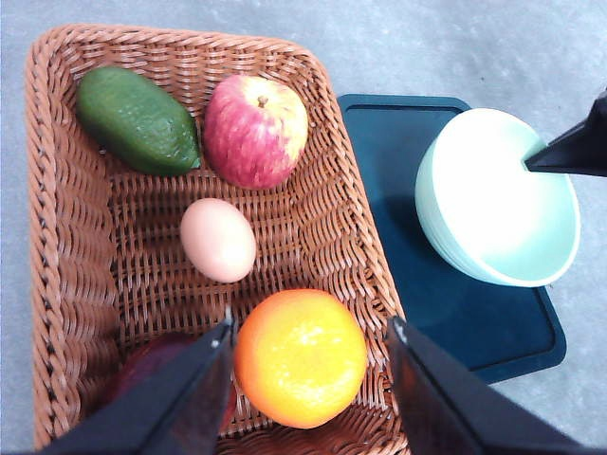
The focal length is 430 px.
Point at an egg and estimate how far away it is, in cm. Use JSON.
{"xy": [218, 239], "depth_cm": 26.4}
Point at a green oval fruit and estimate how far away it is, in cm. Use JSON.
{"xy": [125, 111], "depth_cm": 26.3}
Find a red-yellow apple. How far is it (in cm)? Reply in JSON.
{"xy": [256, 118], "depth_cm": 27.0}
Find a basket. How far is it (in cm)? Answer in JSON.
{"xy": [117, 284], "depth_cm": 27.4}
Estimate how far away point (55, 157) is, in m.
0.244
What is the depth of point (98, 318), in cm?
24.4
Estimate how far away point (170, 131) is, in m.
0.274
